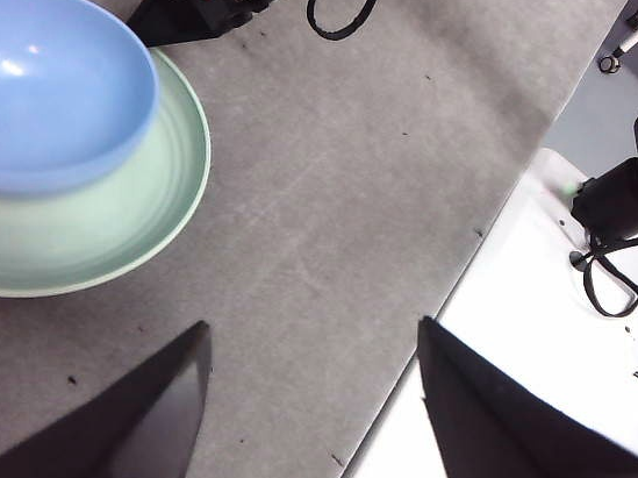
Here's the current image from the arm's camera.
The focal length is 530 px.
to point at the blue bowl @ (36, 84) how must the gripper move in left right and up down
Report lengths in meters. Digits only. Positive means right and up. (-0.162, 0.031)
How far forward of the tool tip is the blue bowl @ (36, 84), along the tool axis? Report lengths in meters. Digits only. 0.205
How far ahead along the tool axis is the green plate @ (87, 242) from the TCP? Report lengths in meters. Digits only. 0.166
From the wrist camera view, is the green plate @ (87, 242) on the gripper's left side? Return a boolean. true
